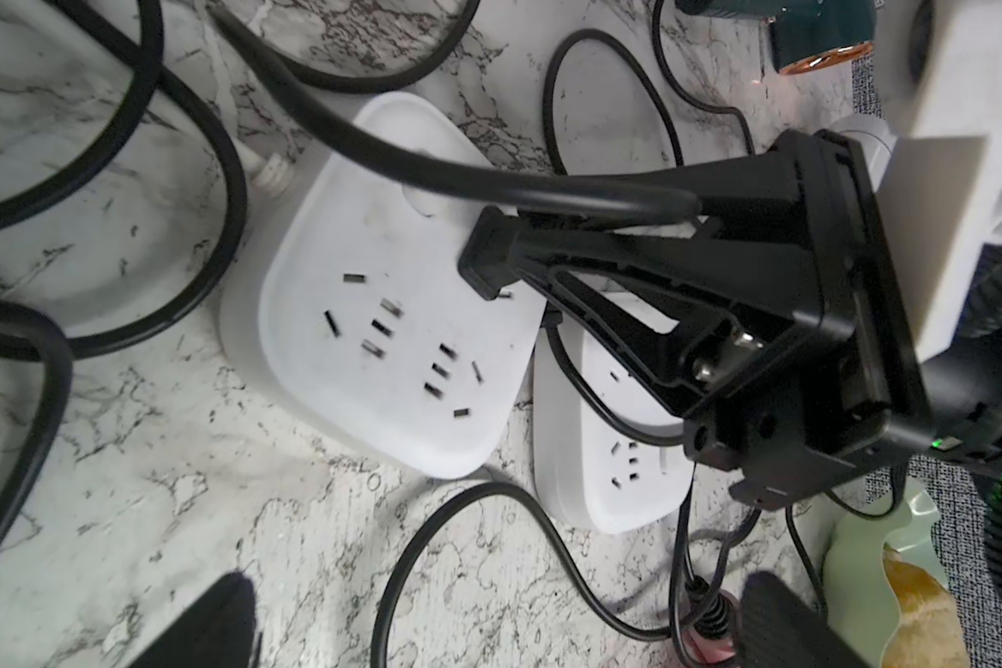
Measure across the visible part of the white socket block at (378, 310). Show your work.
Physical size ≈ 9.9 cm
Edge pixels: (238, 257), (526, 367)
Apparent size = sqrt((526 - 238)^2 + (367 - 257)^2) = 308 px
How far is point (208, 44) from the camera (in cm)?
16.1
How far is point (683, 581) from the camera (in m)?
0.316
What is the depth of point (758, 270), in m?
0.139
